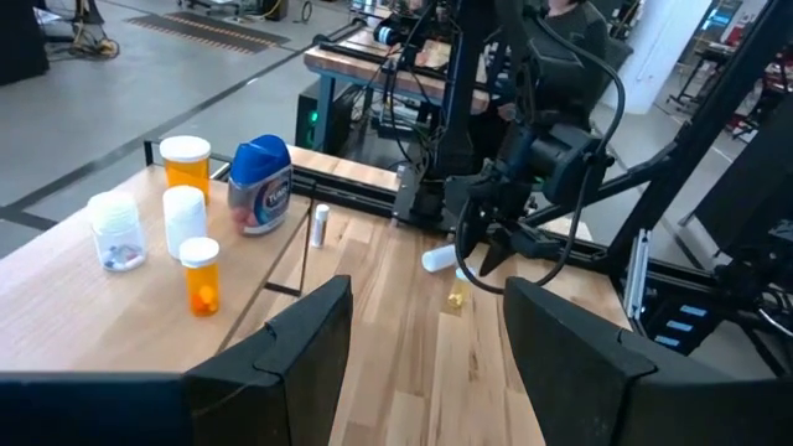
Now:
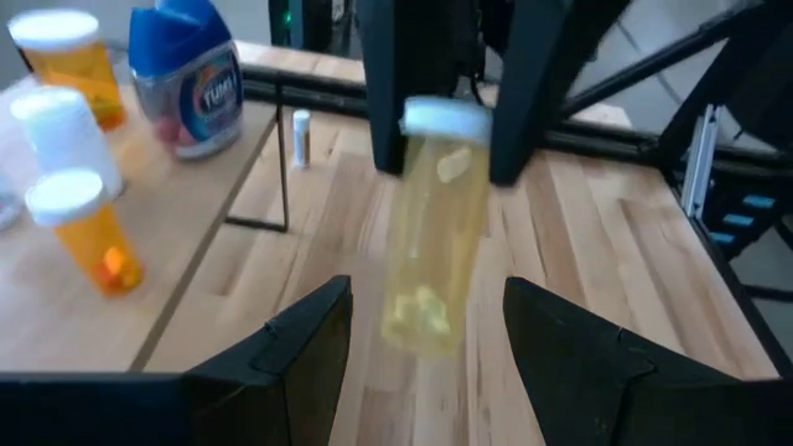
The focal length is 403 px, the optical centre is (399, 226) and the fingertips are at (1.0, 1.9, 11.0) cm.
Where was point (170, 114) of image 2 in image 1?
[246, 206]
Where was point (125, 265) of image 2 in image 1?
[214, 298]
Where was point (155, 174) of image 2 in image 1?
[228, 242]
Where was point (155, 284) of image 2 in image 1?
[226, 312]
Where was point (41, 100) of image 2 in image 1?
[184, 195]
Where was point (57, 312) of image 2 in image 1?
[166, 323]
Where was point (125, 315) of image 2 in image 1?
[208, 329]
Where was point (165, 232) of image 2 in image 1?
[232, 280]
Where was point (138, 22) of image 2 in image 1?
[241, 153]
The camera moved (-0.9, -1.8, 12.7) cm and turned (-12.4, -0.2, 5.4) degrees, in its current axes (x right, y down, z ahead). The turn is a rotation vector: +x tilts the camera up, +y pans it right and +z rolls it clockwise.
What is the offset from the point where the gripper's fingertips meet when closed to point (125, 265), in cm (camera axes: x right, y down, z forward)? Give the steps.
Match in image 1: (214, 298)
Lens distortion: small
Corrected for the turn = (214, 298) rotated by (12.4, 0.2, -5.4) degrees = (223, 227)
Parallax in x = 223 - 125 = 98 px
Pixels from centre = 223 - 399 = -176 px
Depth = (focal length * move right - pixels from centre * move ahead) / parallax = (403 * (-0.9) - (-176) * 12.7) / 98 = (-362.7 - (-2235.2)) / 98 = 1872.5 / 98 = 19.1 cm
Right of the camera: about -13.1 cm
Down from the camera: about 1.9 cm
Offset = (right, down, depth) - fingertips = (-13.1, 1.9, 19.1) - (1.0, 1.9, 11.0) = (-14.1, 0.0, 8.1) cm
Would the fingertips close on that exact spot? no
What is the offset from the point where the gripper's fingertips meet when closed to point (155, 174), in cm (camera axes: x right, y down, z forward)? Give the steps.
Match in image 1: (228, 242)
Lens distortion: small
Corrected for the turn = (228, 242) rotated by (12.4, 0.2, -5.4) degrees = (226, 170)
Parallax in x = 226 - 155 = 71 px
Pixels from centre = 226 - 399 = -173 px
Depth = (focal length * move right - pixels from centre * move ahead) / parallax = (403 * (-0.9) - (-173) * 12.7) / 71 = (-362.7 - (-2197.1)) / 71 = 1834.4 / 71 = 25.8 cm
Right of the camera = (x - centre x) * depth / focal length = (155 - 399) * 25.8 / 403 = -15.6 cm
Down from the camera = (y - centre y) * depth / focal length = (174 - 226) * 25.8 / 403 = -3.3 cm
Offset = (right, down, depth) - fingertips = (-15.6, -3.3, 25.8) - (1.0, 1.9, 11.0) = (-16.6, -5.2, 14.8) cm
Would the fingertips close on that exact spot? no
